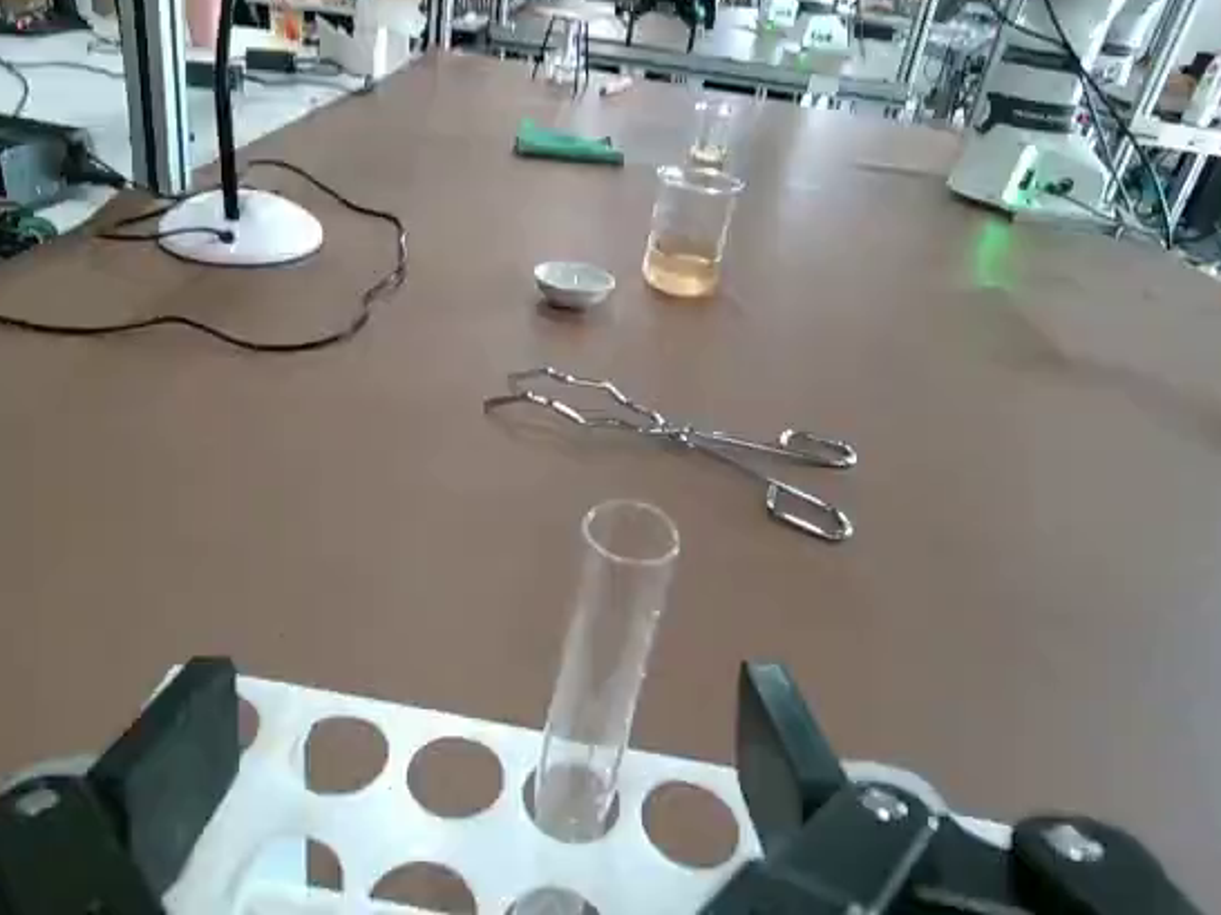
The breadth of the test tube seen at [631, 540] is about 1.7 centimetres.
In camera coordinates, the test tube seen at [631, 540] has a depth of 16.7 centimetres.
